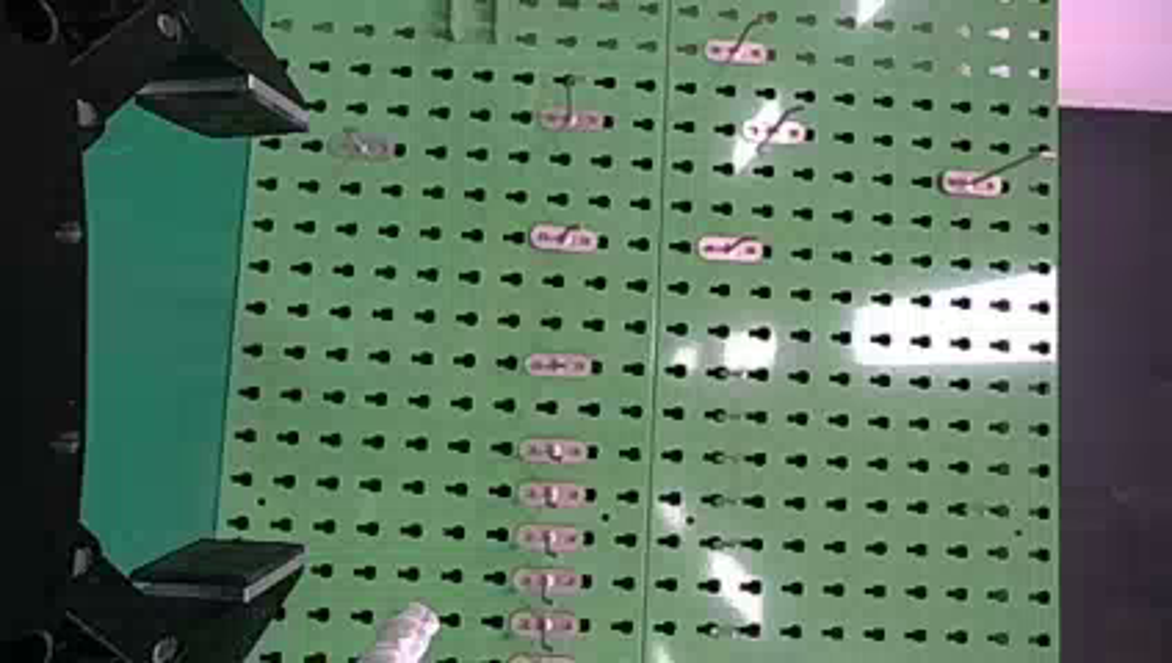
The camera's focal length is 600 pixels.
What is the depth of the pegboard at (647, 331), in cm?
72.4
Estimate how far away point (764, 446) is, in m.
0.708
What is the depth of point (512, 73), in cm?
72.9
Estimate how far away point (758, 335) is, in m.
0.735
